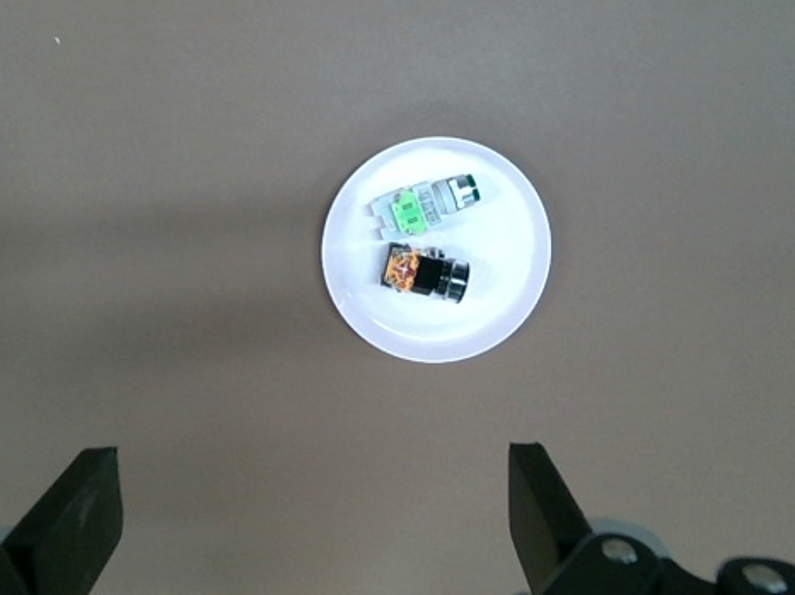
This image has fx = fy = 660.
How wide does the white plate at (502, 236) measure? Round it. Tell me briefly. About 19 cm.
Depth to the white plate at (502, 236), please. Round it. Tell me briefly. Looks like 54 cm.
